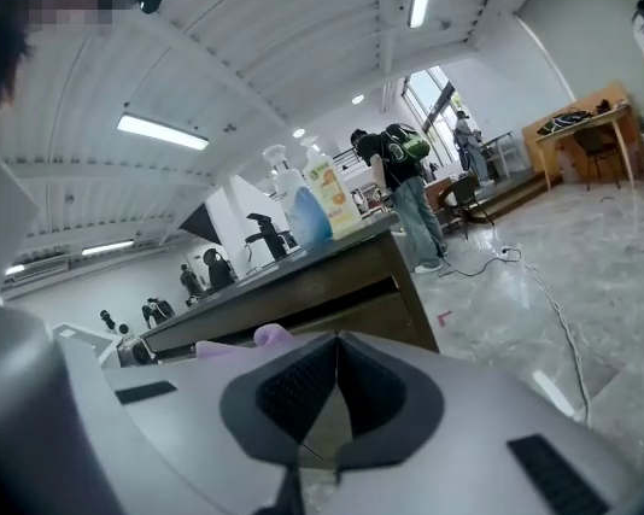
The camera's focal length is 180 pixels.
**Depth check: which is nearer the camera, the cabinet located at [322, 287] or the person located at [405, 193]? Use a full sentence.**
Measured from the camera, the closer of the cabinet located at [322, 287] and the person located at [405, 193] is the cabinet.

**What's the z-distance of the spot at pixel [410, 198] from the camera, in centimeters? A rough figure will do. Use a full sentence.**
The depth of the spot at pixel [410, 198] is 148 cm.

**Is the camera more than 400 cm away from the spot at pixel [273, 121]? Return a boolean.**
False

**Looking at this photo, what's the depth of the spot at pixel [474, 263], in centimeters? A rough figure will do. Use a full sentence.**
The distance between the lens and the spot at pixel [474, 263] is 127 cm.

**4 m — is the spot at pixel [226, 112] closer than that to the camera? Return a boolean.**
True

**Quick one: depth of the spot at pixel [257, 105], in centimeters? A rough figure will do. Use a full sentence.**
The estimated depth of the spot at pixel [257, 105] from the camera is 193 cm.

